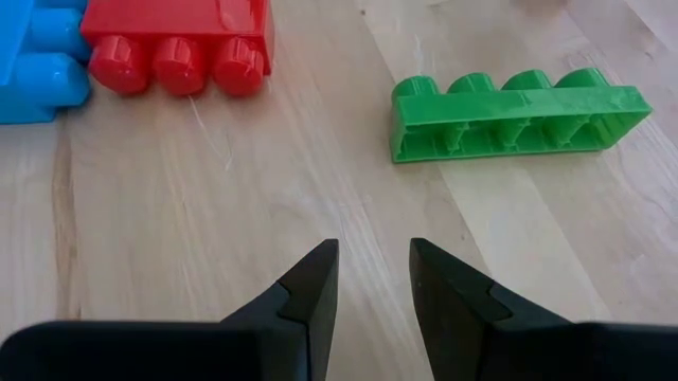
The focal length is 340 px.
1. Which is the more faraway one, the point at (x=557, y=214) or the point at (x=428, y=256)?
point at (x=557, y=214)
2. How far away does the point at (x=113, y=175) sit from the point where this was shot (meters)?
0.180
3. What depth would a depth sensor at the camera report for the point at (x=541, y=267) (meters)?
0.169
4. What's the distance to the point at (x=176, y=177) from the camera position (meters)?
0.180
5. Depth of the point at (x=212, y=241) from the viewer (meters)?
0.168
